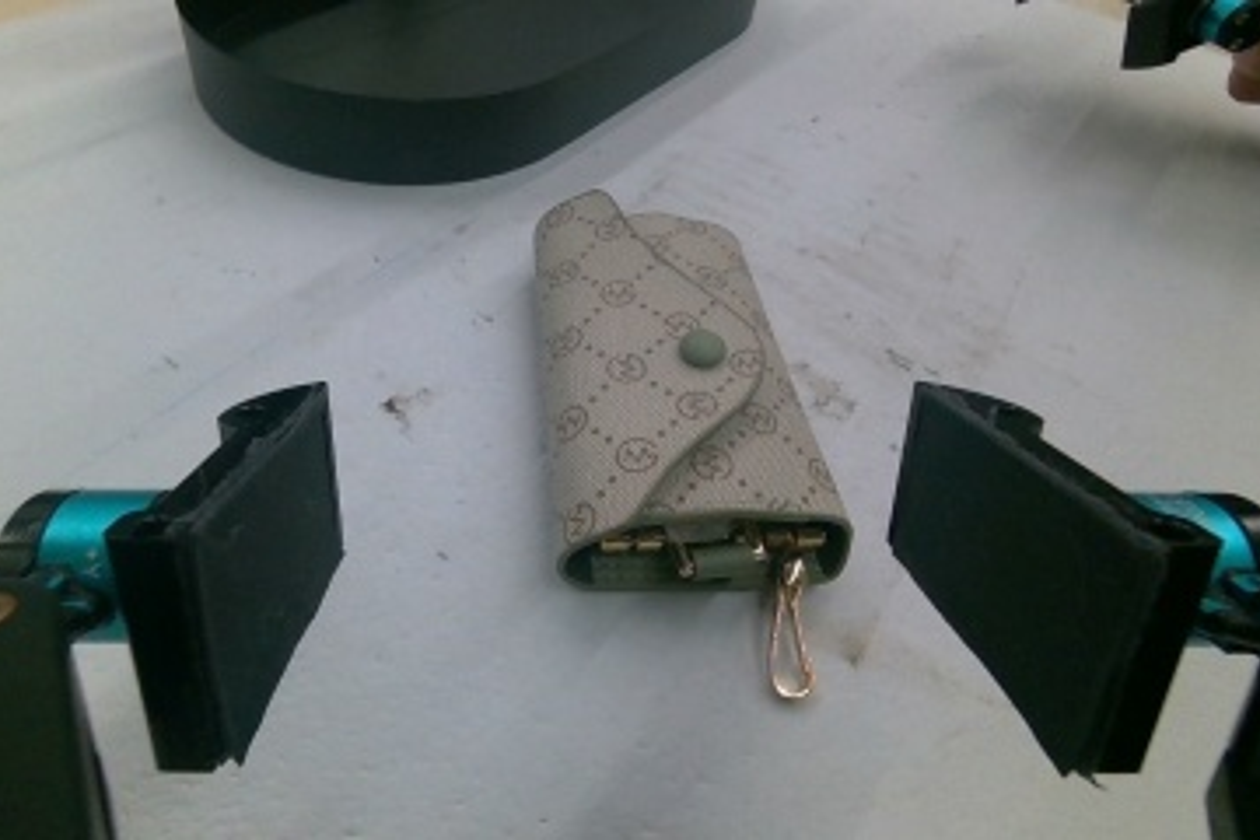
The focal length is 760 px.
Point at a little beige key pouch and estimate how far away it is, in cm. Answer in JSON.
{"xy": [691, 481], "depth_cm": 15.3}
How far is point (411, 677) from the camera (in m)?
0.15
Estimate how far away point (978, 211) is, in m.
0.28
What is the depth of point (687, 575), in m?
0.15
